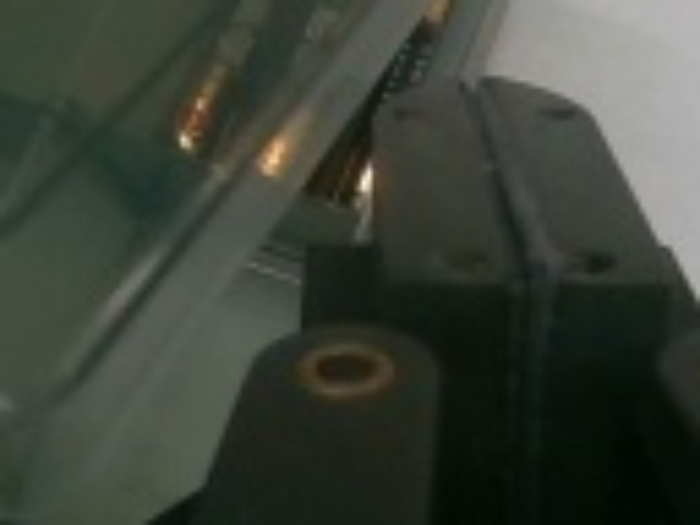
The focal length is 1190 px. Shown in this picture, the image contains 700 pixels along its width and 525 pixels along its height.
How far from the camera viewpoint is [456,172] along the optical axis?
3.83 inches

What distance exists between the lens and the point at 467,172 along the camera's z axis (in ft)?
0.319

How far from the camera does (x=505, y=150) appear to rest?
0.103 meters

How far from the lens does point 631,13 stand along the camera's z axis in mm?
206

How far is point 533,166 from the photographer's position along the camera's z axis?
9.7 centimetres

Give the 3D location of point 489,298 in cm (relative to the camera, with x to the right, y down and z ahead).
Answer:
(0.9, 0.2, 8.1)

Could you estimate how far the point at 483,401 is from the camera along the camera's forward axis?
0.269 ft

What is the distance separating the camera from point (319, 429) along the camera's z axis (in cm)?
7.0

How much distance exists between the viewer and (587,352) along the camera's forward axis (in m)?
0.080

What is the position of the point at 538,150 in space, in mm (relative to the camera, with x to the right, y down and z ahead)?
(16, -10, 103)

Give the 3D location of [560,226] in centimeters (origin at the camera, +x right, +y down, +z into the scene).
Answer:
(1.5, -0.3, 8.7)

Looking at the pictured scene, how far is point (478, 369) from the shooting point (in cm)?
8.2
